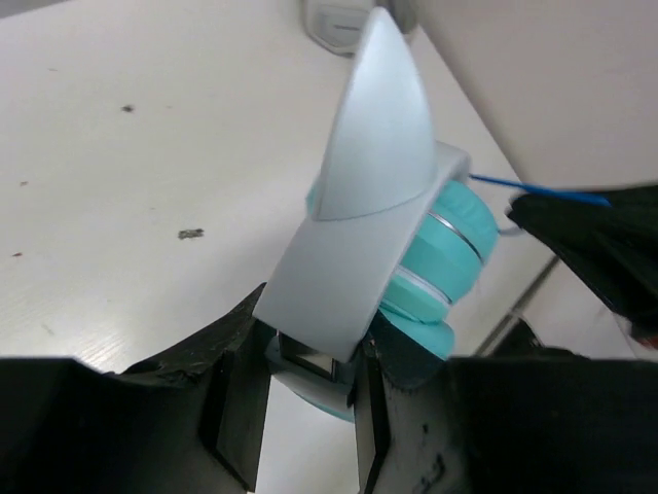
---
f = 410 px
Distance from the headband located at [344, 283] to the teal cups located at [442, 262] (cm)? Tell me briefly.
About 4.8 cm apart.

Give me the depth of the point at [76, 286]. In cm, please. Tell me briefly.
Somewhere near 42.4 cm.

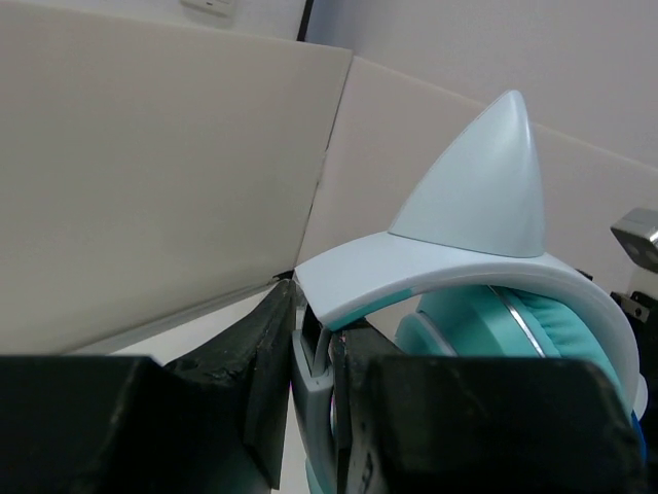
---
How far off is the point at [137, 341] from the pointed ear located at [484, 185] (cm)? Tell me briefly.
approx 76.7 cm

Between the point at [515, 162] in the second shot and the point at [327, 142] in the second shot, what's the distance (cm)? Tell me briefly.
Around 83.8 cm.

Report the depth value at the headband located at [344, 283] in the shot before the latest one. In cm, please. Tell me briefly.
Depth: 10.3 cm.

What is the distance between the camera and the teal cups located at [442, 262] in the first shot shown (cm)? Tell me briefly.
13.6 cm.

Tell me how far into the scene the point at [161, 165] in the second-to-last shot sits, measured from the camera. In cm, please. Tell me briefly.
I'd estimate 48.5 cm.

